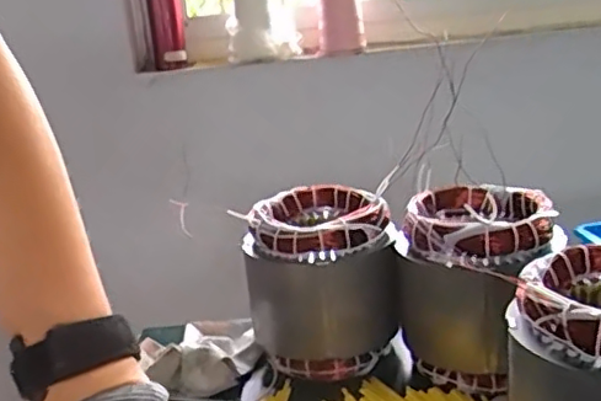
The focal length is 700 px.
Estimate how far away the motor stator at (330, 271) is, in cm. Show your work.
Edges: (320, 185), (320, 381)
True size ~ 20.5 cm
Apparent size = 381 - 185 = 196 px
Depth = focal length * true size / apparent size = 700 * 20.5 / 196 = 73.2 cm
